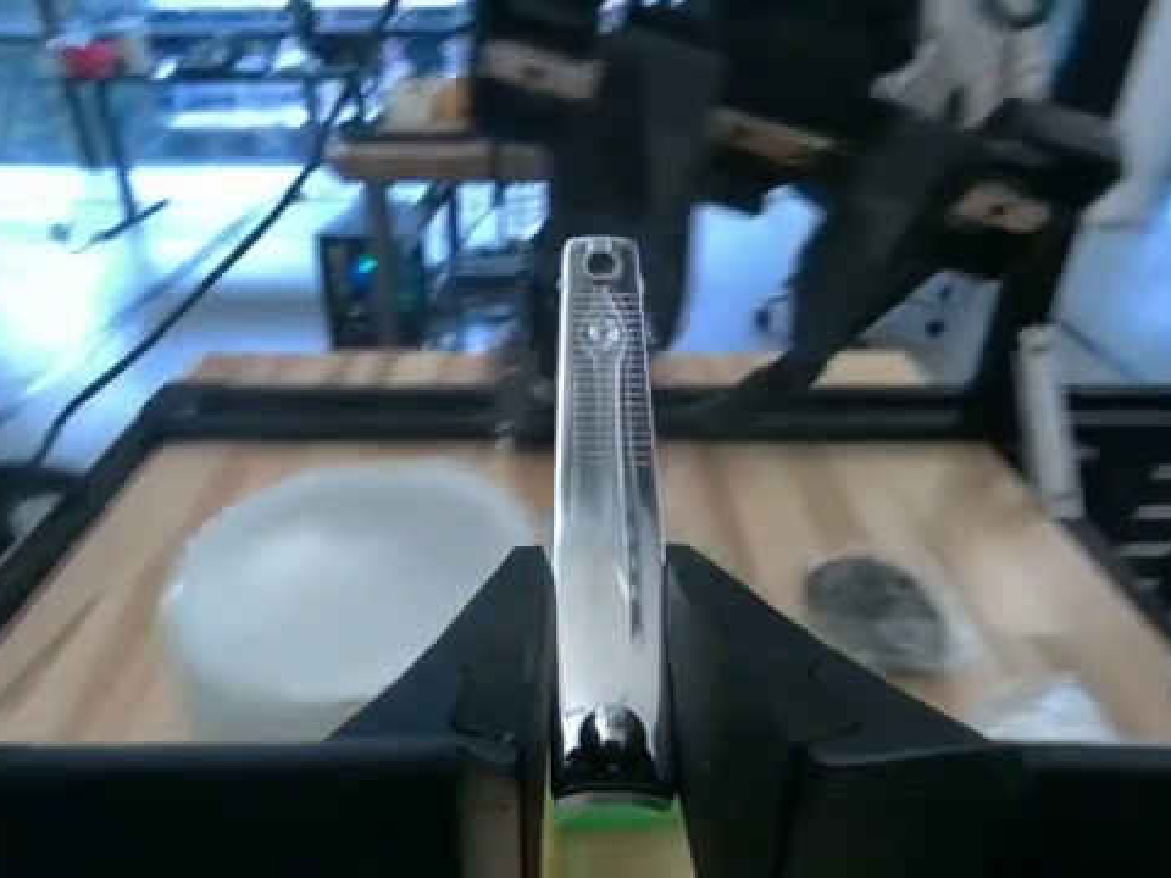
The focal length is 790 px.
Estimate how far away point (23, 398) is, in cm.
264.5
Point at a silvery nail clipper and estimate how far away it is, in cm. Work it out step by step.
Position in the image: (603, 464)
Edges: (555, 531), (659, 527)
Apparent size = sqrt((659 - 555)^2 + (531 - 527)^2) = 104 px
Physical size ≈ 1.4 cm
Distance from the camera = focal length * physical size / apparent size = 790 * 1.4 / 104 = 10.6 cm
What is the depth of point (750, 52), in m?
0.21
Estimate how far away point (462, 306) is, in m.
2.72
